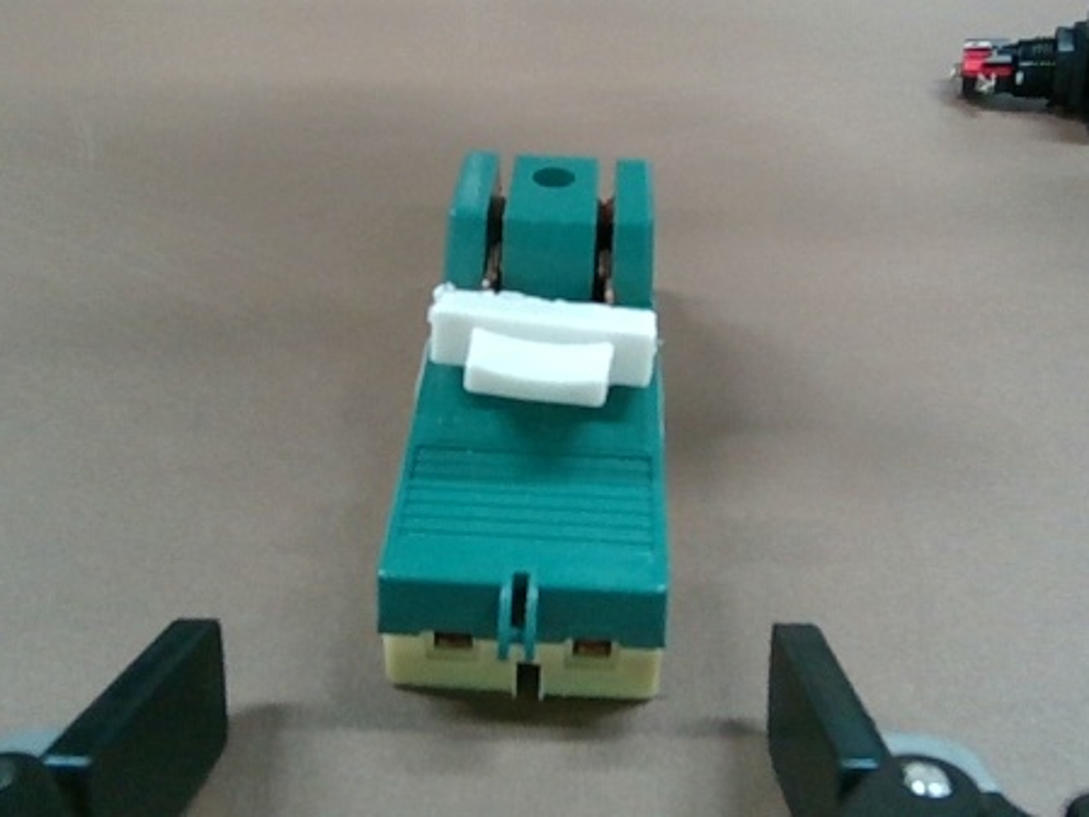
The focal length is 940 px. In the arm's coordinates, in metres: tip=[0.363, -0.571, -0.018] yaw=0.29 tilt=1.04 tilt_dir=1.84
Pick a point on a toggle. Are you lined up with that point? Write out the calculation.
Toggle: pixel (544, 347)
Spot straight below the gripper: (499, 678)
Error right in the picture ≈ 0.008 m
Error up in the picture ≈ 0.027 m
Picture right, in the arm's axes = (cos(yaw), sin(yaw)) = (cos(0.29), sin(0.29)) = (0.958, 0.286)
Picture up, in the arm's axes = (-sin(yaw), cos(yaw)) = (-0.286, 0.958)
Move = error right · picture right + error up · picture up = 0.008 · (0.958, 0.286) + 0.027 · (-0.286, 0.958) = (0.000, 0.028) m
New position = tip + move = (0.363, -0.571) + (0.000, 0.028) = (0.363, -0.543) m
Distance to move = √(0.000² + 0.028²) = 0.028 m
Lined up (within 0.02 m)? 0.028 ≥ 0.02, so no
